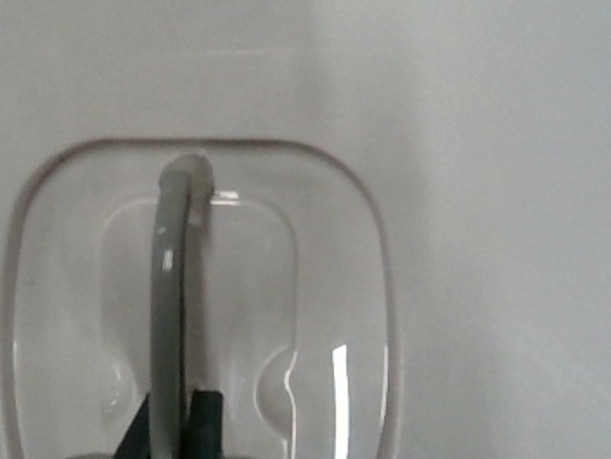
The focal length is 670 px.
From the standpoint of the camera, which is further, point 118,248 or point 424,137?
point 424,137

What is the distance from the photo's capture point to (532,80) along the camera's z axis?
0.37 meters

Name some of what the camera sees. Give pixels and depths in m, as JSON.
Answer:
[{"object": "thin grey handle", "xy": [172, 298], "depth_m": 0.190}]

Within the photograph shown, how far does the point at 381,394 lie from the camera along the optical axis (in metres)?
0.38

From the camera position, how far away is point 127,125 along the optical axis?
24.2 centimetres

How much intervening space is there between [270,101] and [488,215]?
6.23 inches

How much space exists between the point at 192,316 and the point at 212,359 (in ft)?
0.09

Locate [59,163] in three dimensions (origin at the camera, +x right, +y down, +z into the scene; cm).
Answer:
(-9.5, -2.5, 24.9)

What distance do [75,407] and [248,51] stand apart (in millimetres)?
218

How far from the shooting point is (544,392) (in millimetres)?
380

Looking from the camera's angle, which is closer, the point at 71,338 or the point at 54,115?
the point at 54,115

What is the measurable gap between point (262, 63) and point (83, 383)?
0.664 ft

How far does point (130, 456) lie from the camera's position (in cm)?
13.0

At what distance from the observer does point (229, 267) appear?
1.185 ft

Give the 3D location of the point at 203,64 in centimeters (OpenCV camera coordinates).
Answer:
(-3.9, -6.3, 25.1)

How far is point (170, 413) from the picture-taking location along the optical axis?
5.76 inches

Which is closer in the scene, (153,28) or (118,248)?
(153,28)

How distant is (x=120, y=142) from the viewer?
0.844 feet
